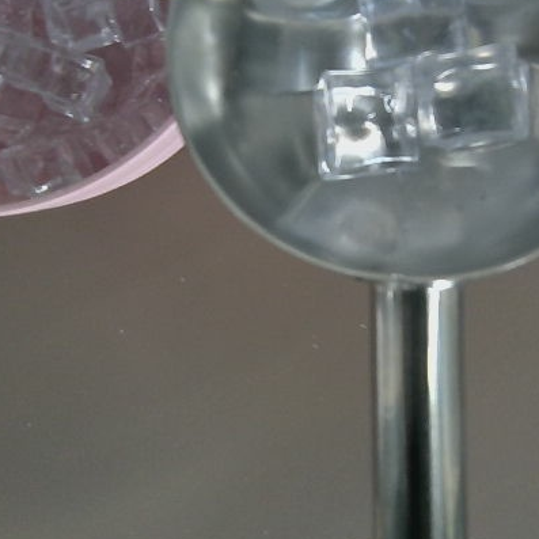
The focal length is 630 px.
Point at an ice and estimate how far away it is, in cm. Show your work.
Location: (365, 113)
Edges: (362, 73), (369, 174)
Size in the image = sqrt((369 - 362)^2 + (174 - 73)^2) = 101 px
Physical size ≈ 2.3 cm
Distance = focal length * physical size / size in the image = 630 * 2.3 / 101 = 14.3 cm
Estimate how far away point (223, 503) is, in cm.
30.0
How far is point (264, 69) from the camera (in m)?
0.144
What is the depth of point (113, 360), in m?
0.306
